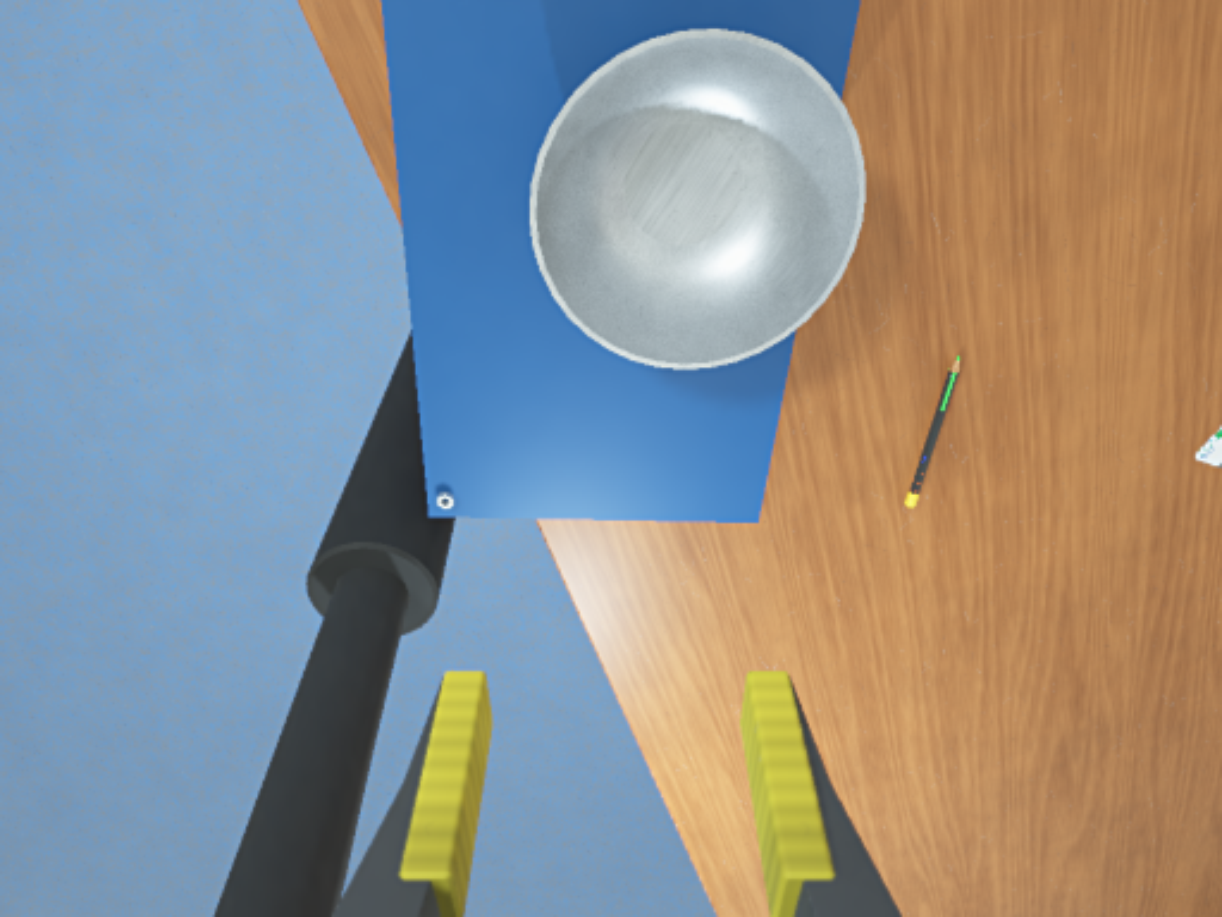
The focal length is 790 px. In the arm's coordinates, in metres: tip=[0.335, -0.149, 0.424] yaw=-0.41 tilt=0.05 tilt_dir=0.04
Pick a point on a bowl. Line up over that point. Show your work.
Bowl: pixel (698, 199)
Going straight down, the gripper lands at: (588, 156)
Error right in the image ≈ 0.058 m
Error up in the image ≈ -0.025 m
Image right, in the arm's axes = (cos(yaw), sin(yaw)) = (cos(-0.41), sin(-0.41)) = (0.917, -0.399)
Image up, in the arm's axes = (-sin(yaw), cos(yaw)) = (0.399, 0.917)
Move = error right × image right + error up × image up = 0.058 × (0.917, -0.399) + (-0.025) × (0.399, 0.917) = (0.043, -0.046) m
New position = tip + move = (0.335, -0.149) + (0.043, -0.046) = (0.378, -0.195) m
Distance to move = √(0.043² + (-0.046)²) = 0.063 m
Lined up to begin with (within 0.02 m)? 0.063 ≥ 0.02, so no
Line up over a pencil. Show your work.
Pencil: pixel (934, 433)
Going straight down, the gripper lands at: (588, 156)
Error right in the image ≈ 0.218 m
Error up in the image ≈ -0.176 m
Image right, in the arm's axes = (cos(yaw), sin(yaw)) = (cos(-0.41), sin(-0.41)) = (0.917, -0.399)
Image up, in the arm's axes = (-sin(yaw), cos(yaw)) = (0.399, 0.917)
Move = error right × image right + error up × image up = 0.218 × (0.917, -0.399) + (-0.176) × (0.399, 0.917) = (0.130, -0.248) m
New position = tip + move = (0.335, -0.149) + (0.130, -0.248) = (0.465, -0.397) m
Distance to move = √(0.130² + (-0.248)²) = 0.280 m
Lined up to begin with (within 0.02 m)? 0.280 ≥ 0.02, so no
